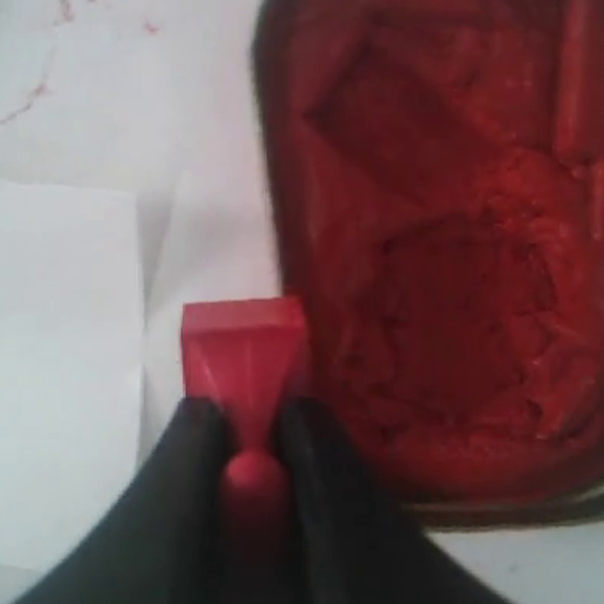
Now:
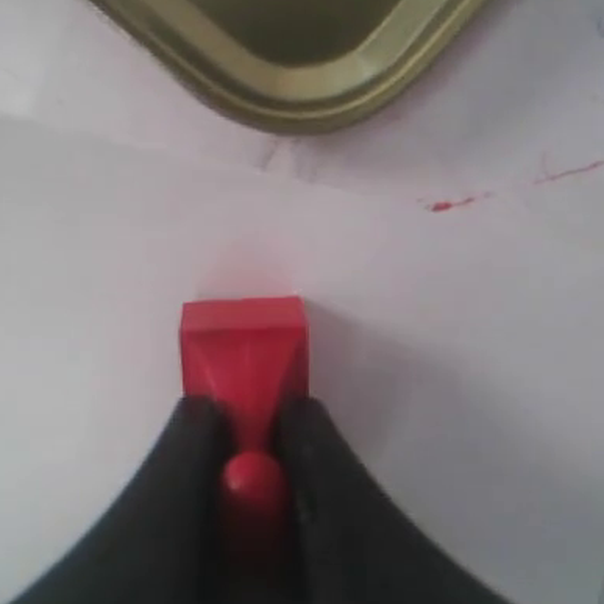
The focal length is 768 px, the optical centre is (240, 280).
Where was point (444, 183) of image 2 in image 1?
out of view
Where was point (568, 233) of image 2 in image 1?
[8, 170]
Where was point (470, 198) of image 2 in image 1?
out of view
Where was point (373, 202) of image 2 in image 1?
out of view
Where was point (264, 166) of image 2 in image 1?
out of view
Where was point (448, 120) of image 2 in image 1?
out of view
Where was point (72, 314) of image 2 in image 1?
out of view
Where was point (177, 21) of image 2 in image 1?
out of view
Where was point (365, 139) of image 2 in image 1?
out of view
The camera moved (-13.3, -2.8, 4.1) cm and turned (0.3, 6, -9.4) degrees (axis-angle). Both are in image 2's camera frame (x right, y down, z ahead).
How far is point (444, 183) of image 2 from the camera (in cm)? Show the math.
Match in image 1: out of view, so can't triangulate
Depth: about 14.2 cm
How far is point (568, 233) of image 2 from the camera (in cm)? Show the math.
Match in image 1: (8, 170)
Lens distortion: small
With the camera's turn undone = (8, 170) rotated by (-0.3, -6, 9.4) degrees = (-60, 126)
Disparity in x = -60 - 568 = -628 px
Pixels from centre = -60 - 240 = -300 px
Depth = (focal length * move right - pixels from centre * move ahead) / disparity = (768 * (-13.3) - (-300) * 4.1) / (-628) = (-10214.4 - (-1230)) / (-628) = -8984.4 / (-628) = 14.3 cm
